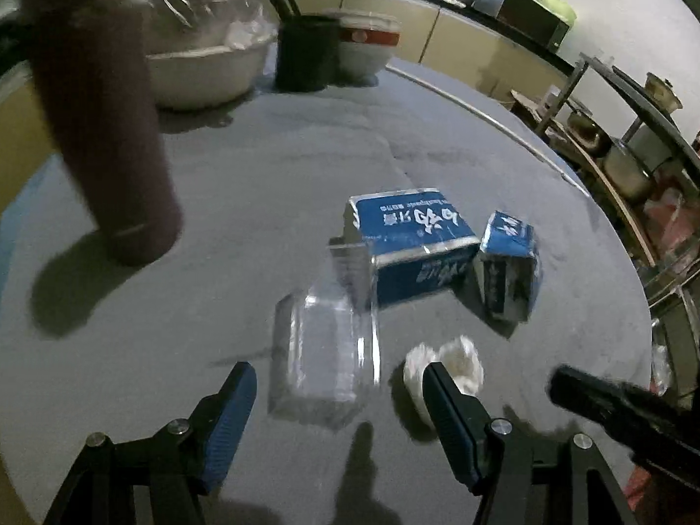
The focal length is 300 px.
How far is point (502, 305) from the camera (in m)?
0.200
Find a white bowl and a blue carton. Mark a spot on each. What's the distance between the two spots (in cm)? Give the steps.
White bowl: at (189, 80), depth ≈ 22.8 cm
Blue carton: at (420, 243), depth ≈ 18.5 cm
Difference across the image ≈ 27.9 cm
Depth difference = 22.8 − 18.5 = 4.3 cm
Straight-line distance = √(difference across the image² + depth difference²) = √(27.9² + 4.3²) = 28.2 cm
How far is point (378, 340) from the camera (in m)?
0.191
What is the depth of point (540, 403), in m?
0.189
